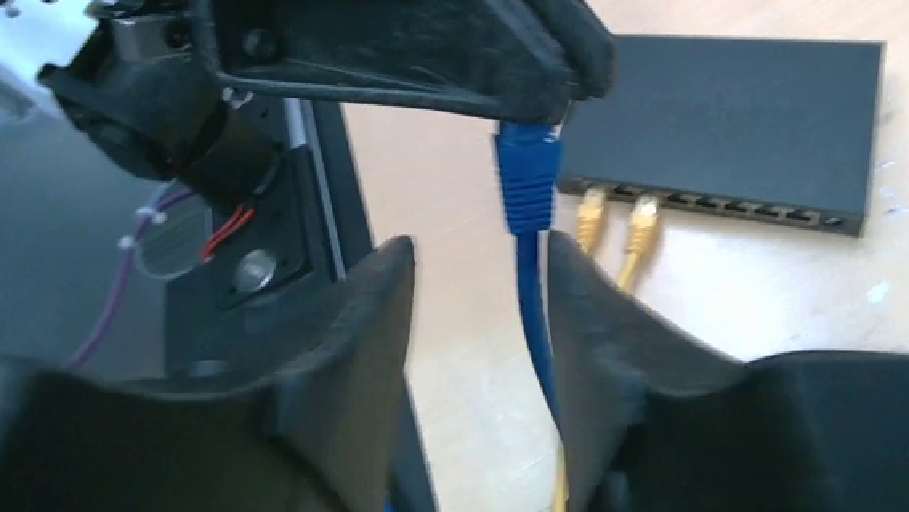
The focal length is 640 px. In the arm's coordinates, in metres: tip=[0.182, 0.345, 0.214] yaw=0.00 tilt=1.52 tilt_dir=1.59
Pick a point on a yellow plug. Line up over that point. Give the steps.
Yellow plug: at (643, 230)
Spot straight below the gripper: (623, 436)
Gap right in the picture ≈ 0.025 m
Gap up in the picture ≈ 0.092 m
Picture right, in the arm's axes = (cos(yaw), sin(yaw)) = (cos(0.00), sin(0.00)) = (1.000, 0.000)
Picture up, in the arm's axes = (-sin(yaw), cos(yaw)) = (0.000, 1.000)
Move = gap right × picture right + gap up × picture up = 0.025 × (1.000, 0.000) + 0.092 × (0.000, 1.000) = (0.025, 0.092) m
Goal = tip + move = (0.182, 0.345) + (0.025, 0.092) = (0.207, 0.437) m
Length of the move = √(0.025² + 0.092²) = 0.095 m
Already lined up (within 0.02 m)? 0.095 ≥ 0.02, so no
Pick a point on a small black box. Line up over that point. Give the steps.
Small black box: at (746, 129)
Spot straight below the gripper: (623, 436)
Gap right in the picture ≈ 0.084 m
Gap up in the picture ≈ 0.132 m
Picture right, in the arm's axes = (cos(yaw), sin(yaw)) = (cos(0.00), sin(0.00)) = (1.000, 0.000)
Picture up, in the arm's axes = (-sin(yaw), cos(yaw)) = (0.000, 1.000)
Move = gap right × picture right + gap up × picture up = 0.084 × (1.000, 0.000) + 0.132 × (0.000, 1.000) = (0.084, 0.132) m
Goal = tip + move = (0.182, 0.345) + (0.084, 0.132) = (0.266, 0.477) m
Length of the move = √(0.084² + 0.132²) = 0.156 m
Already lined up (within 0.02 m)? 0.156 ≥ 0.02, so no
